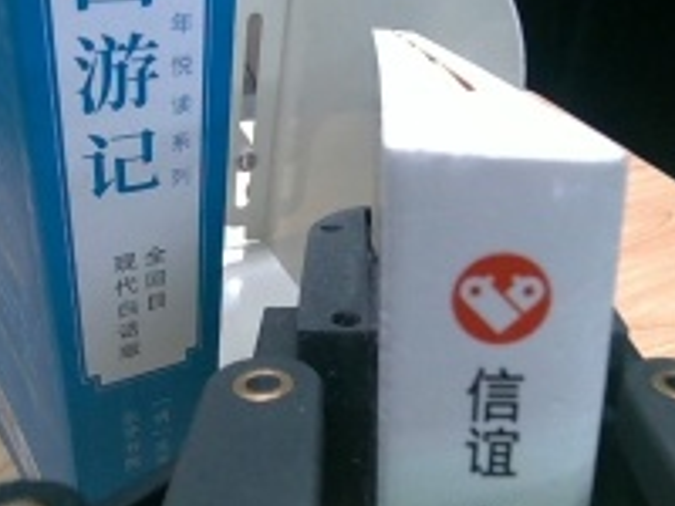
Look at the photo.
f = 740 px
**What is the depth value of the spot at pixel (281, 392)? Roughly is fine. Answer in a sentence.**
Along the camera's viewing axis, the spot at pixel (281, 392) is 7cm out.

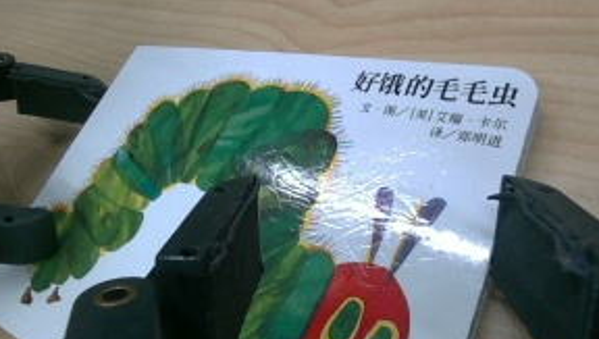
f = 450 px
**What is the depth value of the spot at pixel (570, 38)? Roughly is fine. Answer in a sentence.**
Along the camera's viewing axis, the spot at pixel (570, 38) is 13cm out.

